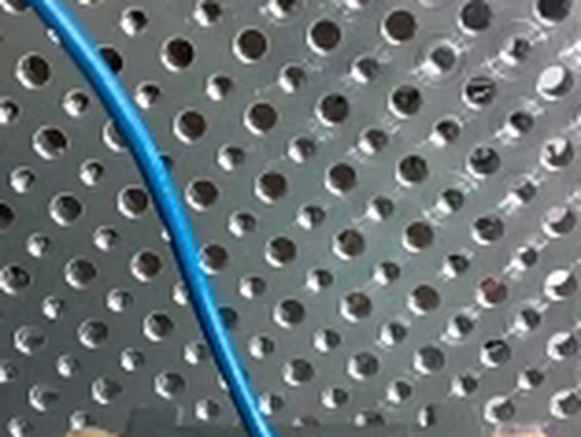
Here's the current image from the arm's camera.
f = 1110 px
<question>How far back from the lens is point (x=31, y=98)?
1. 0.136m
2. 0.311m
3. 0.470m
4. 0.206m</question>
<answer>2</answer>
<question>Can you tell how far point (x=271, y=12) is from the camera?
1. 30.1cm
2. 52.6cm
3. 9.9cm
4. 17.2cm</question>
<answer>1</answer>
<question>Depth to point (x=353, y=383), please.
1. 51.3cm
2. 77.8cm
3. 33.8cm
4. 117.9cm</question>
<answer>3</answer>
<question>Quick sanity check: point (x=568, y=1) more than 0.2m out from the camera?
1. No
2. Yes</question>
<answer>2</answer>
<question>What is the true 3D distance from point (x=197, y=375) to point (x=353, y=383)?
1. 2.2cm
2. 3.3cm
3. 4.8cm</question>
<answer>3</answer>
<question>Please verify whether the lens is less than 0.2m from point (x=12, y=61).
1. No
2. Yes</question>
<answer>1</answer>
